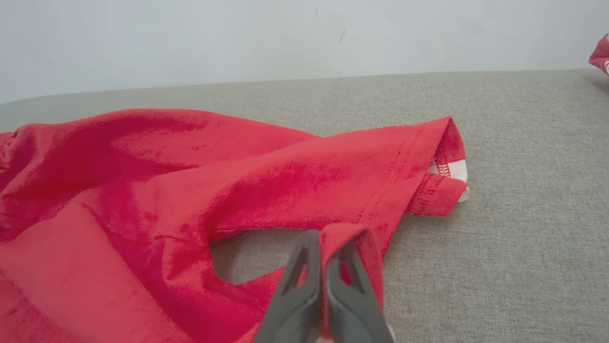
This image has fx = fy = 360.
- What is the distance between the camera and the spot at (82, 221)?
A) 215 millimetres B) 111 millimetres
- A)
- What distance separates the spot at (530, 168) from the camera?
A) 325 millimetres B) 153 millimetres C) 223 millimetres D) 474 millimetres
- C)
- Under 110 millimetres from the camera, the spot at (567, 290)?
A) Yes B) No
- B)
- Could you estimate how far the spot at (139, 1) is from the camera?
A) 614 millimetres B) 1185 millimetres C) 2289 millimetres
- A)
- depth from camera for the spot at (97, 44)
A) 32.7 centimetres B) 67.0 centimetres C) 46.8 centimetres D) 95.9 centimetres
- B)
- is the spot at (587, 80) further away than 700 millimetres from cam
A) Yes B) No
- B)
